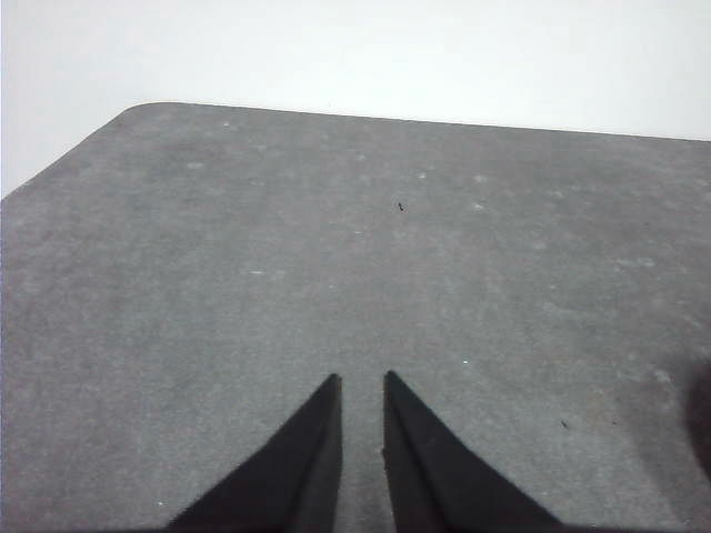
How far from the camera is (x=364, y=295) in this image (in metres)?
0.355

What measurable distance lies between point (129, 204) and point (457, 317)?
29.9 cm

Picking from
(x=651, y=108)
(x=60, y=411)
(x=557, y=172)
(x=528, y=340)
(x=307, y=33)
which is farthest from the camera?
(x=651, y=108)

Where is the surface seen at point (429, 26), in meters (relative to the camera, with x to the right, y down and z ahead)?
(0.083, -0.307, 0.645)

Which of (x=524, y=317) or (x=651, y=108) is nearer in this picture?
(x=524, y=317)

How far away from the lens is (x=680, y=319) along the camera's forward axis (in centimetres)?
36.0

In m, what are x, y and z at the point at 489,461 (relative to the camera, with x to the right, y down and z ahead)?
(0.061, 0.095, 0.248)

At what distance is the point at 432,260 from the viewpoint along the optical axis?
403 millimetres

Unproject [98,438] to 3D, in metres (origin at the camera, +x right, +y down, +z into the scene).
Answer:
(-0.127, 0.082, 0.243)

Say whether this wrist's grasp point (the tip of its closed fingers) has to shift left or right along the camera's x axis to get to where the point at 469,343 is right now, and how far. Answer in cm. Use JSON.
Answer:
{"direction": "right", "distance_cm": 6.6}

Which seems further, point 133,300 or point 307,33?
point 307,33

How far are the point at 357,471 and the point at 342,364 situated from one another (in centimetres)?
7.1

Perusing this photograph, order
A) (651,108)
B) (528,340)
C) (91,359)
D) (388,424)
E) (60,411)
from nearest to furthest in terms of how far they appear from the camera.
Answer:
(388,424) → (60,411) → (91,359) → (528,340) → (651,108)

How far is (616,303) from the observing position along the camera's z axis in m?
0.371

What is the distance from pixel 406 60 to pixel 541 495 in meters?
0.577

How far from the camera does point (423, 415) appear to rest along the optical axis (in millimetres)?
98

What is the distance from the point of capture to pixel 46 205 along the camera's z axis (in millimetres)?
429

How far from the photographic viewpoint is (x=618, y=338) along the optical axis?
33.7 cm

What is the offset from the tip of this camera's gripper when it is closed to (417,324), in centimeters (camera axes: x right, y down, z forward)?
(3.4, 0.8, 21.0)

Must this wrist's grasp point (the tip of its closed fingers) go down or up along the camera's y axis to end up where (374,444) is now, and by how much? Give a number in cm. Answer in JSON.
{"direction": "down", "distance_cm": 5.9}

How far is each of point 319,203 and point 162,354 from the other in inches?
8.82

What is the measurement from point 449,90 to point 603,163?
0.222 metres

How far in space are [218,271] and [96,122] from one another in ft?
1.572

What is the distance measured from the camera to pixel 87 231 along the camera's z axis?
0.399 m

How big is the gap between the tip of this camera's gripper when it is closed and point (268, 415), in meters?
0.154

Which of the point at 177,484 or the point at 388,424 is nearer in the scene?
the point at 388,424

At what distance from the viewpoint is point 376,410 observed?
269 millimetres
